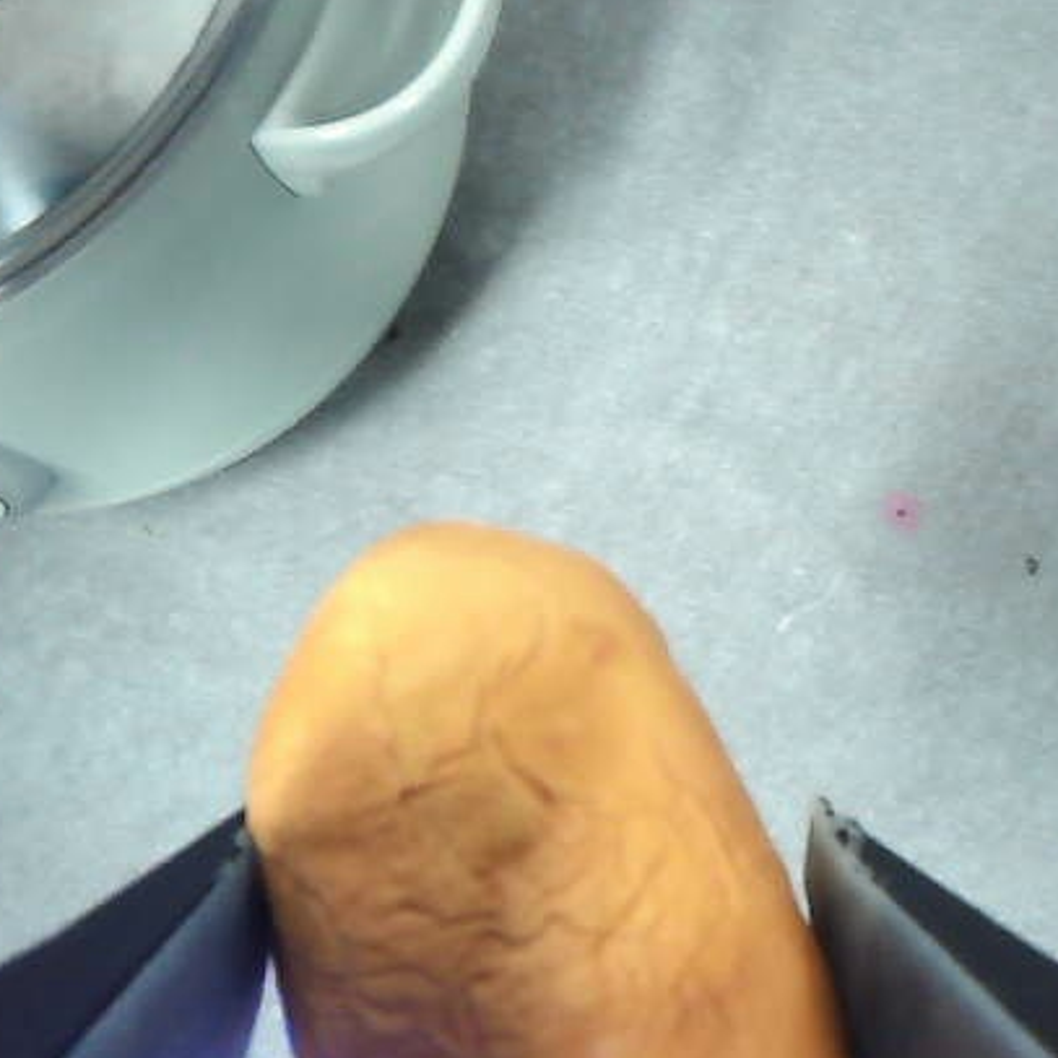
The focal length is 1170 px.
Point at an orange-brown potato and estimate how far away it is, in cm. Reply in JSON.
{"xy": [539, 926], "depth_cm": 9.6}
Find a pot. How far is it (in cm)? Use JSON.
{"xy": [55, 243], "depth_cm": 22.7}
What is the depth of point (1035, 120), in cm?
33.7
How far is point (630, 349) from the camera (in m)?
0.347
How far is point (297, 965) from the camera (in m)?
0.106
